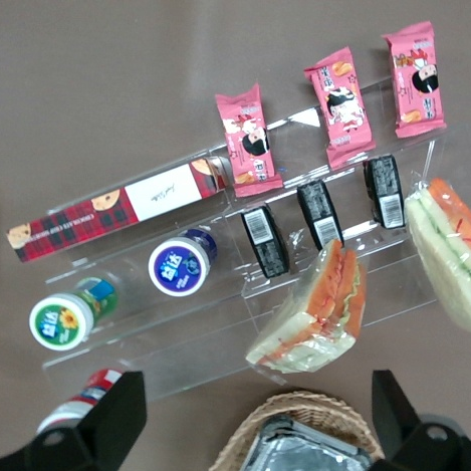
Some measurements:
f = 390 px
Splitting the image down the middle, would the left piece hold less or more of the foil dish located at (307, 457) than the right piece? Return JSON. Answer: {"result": "less"}
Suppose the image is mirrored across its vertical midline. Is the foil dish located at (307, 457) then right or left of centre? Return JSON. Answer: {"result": "left"}
